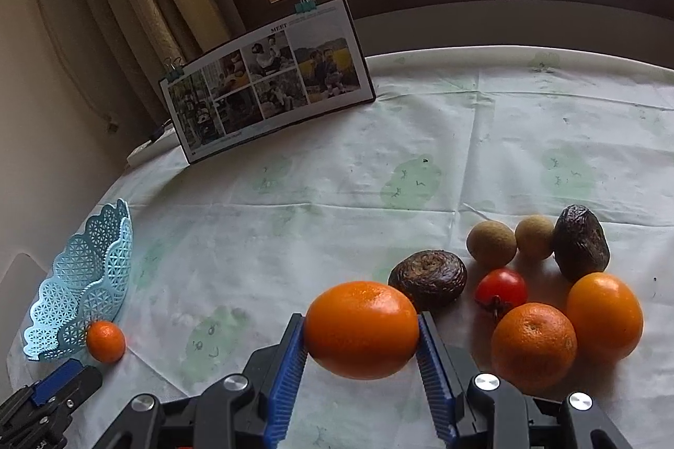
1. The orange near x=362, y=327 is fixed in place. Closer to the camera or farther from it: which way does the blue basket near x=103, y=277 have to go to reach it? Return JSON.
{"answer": "closer"}
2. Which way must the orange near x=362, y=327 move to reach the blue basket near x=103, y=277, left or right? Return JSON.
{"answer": "left"}
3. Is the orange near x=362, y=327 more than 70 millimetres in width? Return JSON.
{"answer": false}
